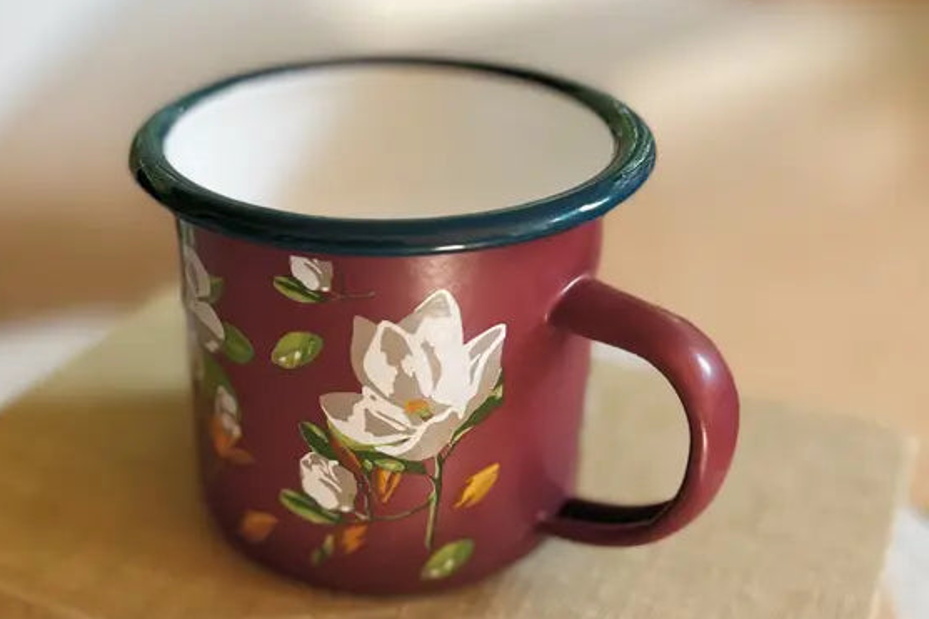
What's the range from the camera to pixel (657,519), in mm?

Approximately 373 mm.

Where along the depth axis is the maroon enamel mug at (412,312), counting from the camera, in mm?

Approximately 351 mm.

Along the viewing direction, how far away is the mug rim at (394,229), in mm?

Approximately 341 mm.

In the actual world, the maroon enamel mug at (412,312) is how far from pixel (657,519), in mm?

Approximately 62 mm.

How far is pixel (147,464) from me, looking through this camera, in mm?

Approximately 426 mm.

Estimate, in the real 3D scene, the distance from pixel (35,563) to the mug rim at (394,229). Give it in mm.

Approximately 103 mm.

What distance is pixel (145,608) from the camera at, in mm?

Approximately 380 mm.

